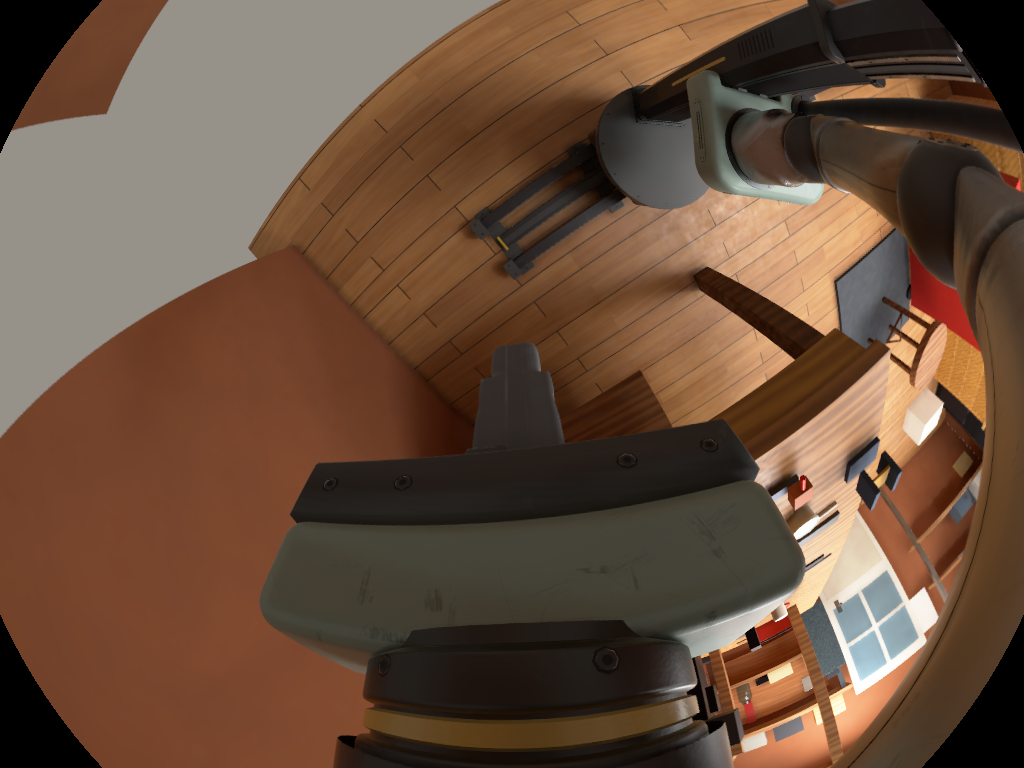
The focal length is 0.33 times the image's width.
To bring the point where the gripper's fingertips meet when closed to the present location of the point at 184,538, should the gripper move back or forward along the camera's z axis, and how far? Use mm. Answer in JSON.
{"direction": "forward", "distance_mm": 222}

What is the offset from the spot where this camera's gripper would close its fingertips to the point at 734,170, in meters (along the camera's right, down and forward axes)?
(0.405, -0.380, 0.274)

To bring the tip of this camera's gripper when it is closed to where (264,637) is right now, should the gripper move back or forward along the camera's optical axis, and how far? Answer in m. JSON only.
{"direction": "forward", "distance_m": 0.244}

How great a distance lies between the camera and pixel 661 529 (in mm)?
53

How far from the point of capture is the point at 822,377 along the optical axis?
0.535m

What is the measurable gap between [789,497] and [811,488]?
0.203 feet

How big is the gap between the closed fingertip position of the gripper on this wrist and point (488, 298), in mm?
1181

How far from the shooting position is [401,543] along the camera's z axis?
2.27 inches

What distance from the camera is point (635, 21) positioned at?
2.189 ft

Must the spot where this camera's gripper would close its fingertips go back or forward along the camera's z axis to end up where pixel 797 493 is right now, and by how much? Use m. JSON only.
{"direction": "forward", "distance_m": 0.362}

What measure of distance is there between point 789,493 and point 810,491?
53 millimetres

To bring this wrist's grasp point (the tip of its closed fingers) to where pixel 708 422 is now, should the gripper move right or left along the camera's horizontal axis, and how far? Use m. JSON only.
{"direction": "right", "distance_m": 0.047}

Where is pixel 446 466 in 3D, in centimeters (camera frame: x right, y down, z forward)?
(-1.5, 1.9, 7.6)

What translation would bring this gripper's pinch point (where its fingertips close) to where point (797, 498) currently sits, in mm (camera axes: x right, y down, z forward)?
(619, 260, 358)

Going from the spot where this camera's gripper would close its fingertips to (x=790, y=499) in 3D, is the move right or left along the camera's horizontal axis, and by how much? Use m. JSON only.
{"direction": "right", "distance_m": 0.631}

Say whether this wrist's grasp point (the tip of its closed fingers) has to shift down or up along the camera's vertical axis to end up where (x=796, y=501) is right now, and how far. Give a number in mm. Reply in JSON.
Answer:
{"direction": "down", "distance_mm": 269}

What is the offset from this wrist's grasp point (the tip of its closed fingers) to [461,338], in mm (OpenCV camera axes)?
(-212, -178, 1223)

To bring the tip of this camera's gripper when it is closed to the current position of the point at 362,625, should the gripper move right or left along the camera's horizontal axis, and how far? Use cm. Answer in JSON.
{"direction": "left", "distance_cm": 2.8}

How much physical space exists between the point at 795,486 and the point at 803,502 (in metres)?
0.056

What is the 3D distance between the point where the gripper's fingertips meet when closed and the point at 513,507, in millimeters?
106
